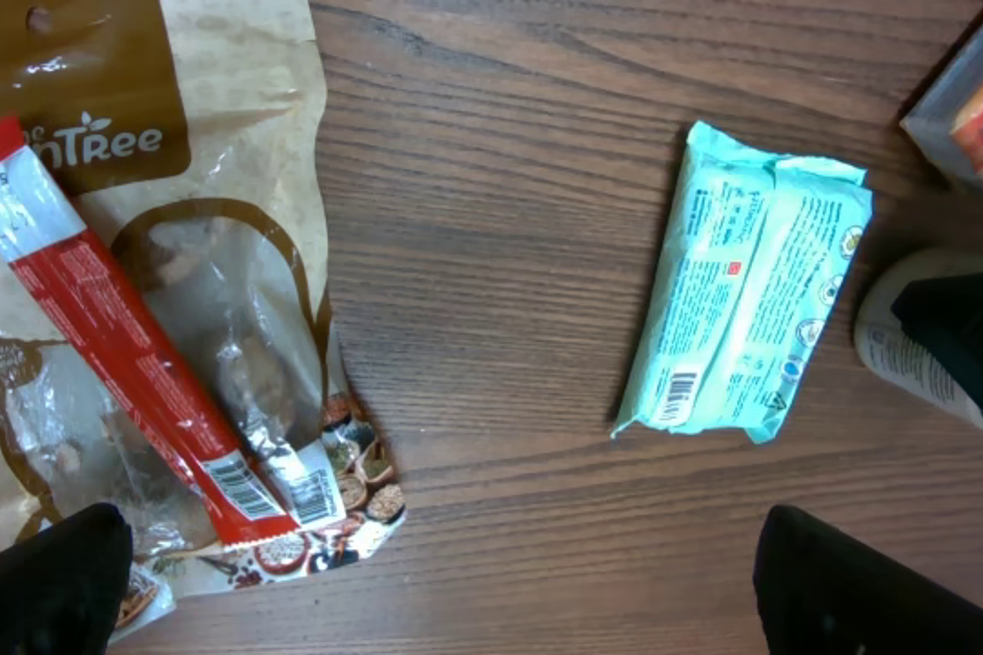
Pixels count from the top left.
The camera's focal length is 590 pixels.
Prompt: Which is nearer to the fingertips of the gripper, the teal packet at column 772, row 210 or the snack bag at column 162, row 91?
Response: snack bag

